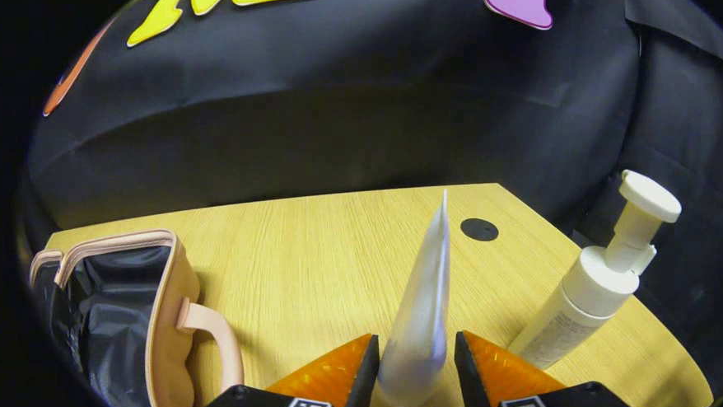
1. What's the z-distance of the surface at (355, 147) from the camera, in cm?
38.2 cm
2. So how far is the surface at (355, 147) from the surface at (455, 256), in cm?
22.7 cm
3. From where the camera stands, is the surface at (470, 326) or the surface at (455, 256) closer?
the surface at (470, 326)
4. Distance from the surface at (543, 341) to the surface at (296, 72), in cm?
41.2 cm
5. Of the surface at (296, 72) and the surface at (543, 341), which is a longer way from the camera?
the surface at (296, 72)
6. What is the distance between the camera and the surface at (559, 61), in cm?
30.4 cm
7. Work out how far the surface at (296, 213) is from the camera's viewpoint. (Unit: cm)
35.9 cm
